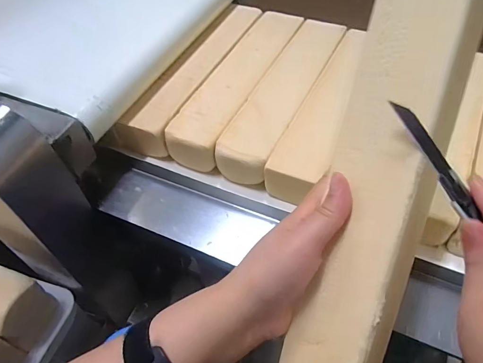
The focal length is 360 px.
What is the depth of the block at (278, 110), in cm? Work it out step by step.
Edges: (317, 20), (229, 180)
Physical size ≈ 28.5 cm
Apparent size = sqrt((317 - 229)^2 + (180 - 20)^2) = 183 px
Depth = focal length * physical size / apparent size = 360 * 28.5 / 183 = 56.1 cm
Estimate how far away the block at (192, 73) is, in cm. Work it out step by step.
Edges: (249, 6), (131, 153)
Physical size ≈ 31.2 cm
Apparent size = sqrt((249 - 131)^2 + (153 - 6)^2) = 189 px
Depth = focal length * physical size / apparent size = 360 * 31.2 / 189 = 59.4 cm
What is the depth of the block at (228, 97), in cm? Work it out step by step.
Edges: (272, 12), (180, 165)
Physical size ≈ 28.9 cm
Apparent size = sqrt((272 - 180)^2 + (165 - 12)^2) = 179 px
Depth = focal length * physical size / apparent size = 360 * 28.9 / 179 = 58.1 cm
